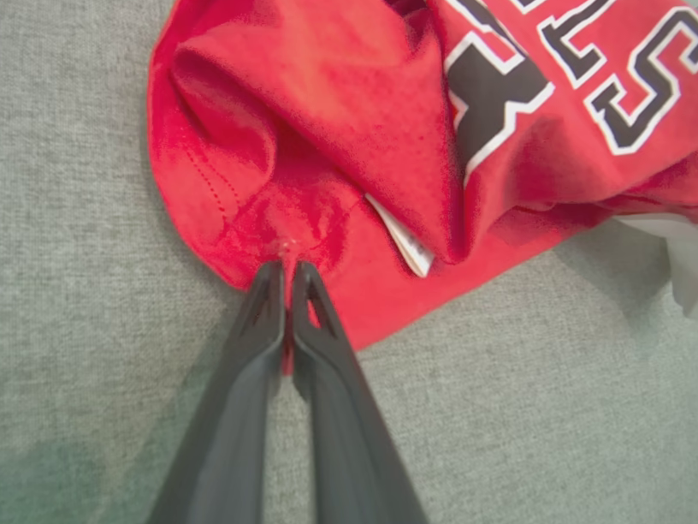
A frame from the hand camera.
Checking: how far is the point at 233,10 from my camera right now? About 10.9 centimetres.
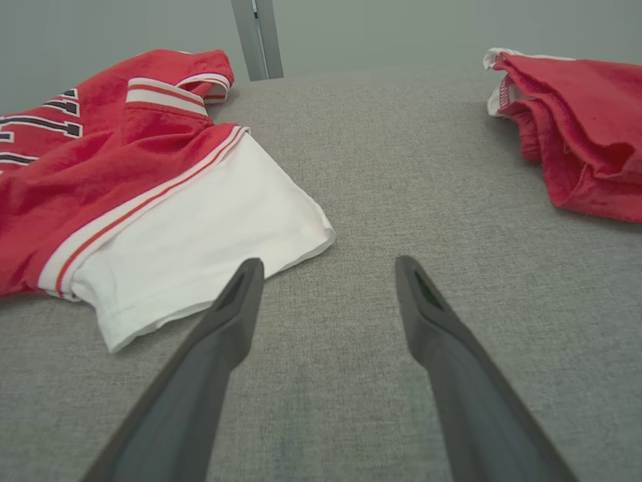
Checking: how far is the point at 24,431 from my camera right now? About 13.5 centimetres.
